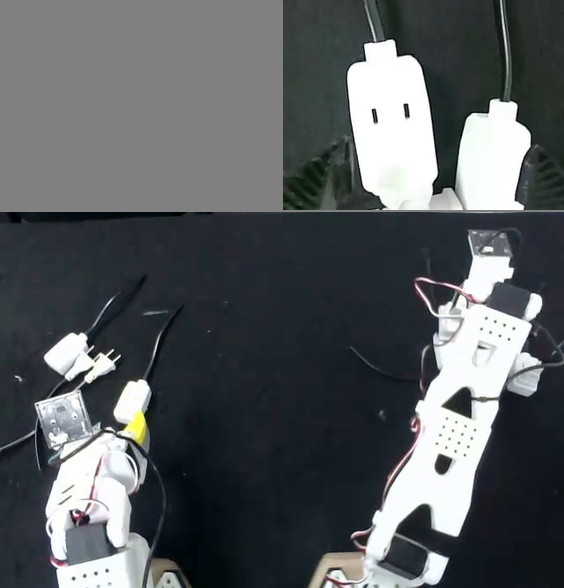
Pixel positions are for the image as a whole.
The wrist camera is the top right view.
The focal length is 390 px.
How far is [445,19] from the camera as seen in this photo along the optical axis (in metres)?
0.162

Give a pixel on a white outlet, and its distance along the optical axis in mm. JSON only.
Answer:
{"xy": [391, 125], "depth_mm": 139}

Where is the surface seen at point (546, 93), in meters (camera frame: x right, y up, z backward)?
(0.052, 0.005, -0.175)

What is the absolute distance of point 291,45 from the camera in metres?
0.154

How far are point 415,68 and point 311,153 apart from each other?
2.36 inches

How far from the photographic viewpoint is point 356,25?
0.156 meters

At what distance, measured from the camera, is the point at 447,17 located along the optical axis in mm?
162

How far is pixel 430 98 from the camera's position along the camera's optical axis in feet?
0.548

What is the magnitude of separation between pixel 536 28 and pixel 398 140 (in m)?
0.077

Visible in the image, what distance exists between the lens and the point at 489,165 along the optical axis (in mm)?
155

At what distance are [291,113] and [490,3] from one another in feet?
0.307

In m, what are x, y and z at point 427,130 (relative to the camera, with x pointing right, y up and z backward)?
(0.002, -0.009, -0.142)

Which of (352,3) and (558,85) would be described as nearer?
(352,3)

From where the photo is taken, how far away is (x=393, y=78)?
0.139 meters

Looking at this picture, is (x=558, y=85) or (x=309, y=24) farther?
(x=558, y=85)

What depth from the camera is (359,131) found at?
13.9 cm

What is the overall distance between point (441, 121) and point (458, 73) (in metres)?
0.022
